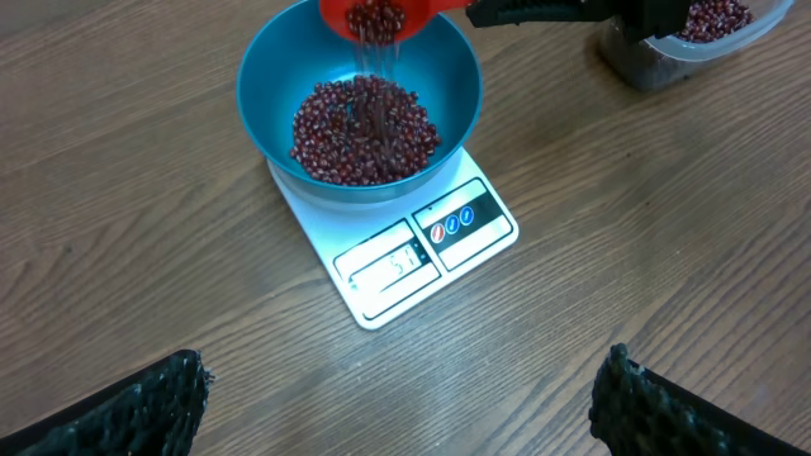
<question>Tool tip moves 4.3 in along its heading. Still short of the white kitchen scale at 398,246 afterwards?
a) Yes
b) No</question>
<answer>a</answer>
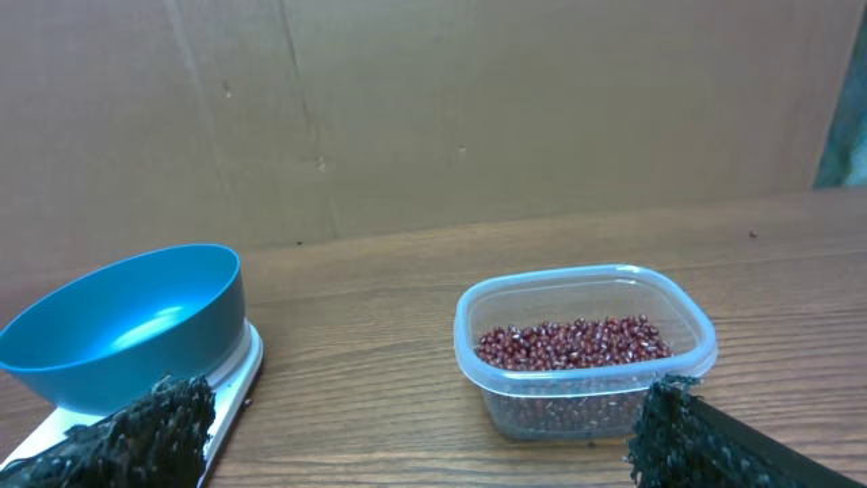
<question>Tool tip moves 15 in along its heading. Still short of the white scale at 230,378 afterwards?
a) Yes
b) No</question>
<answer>b</answer>
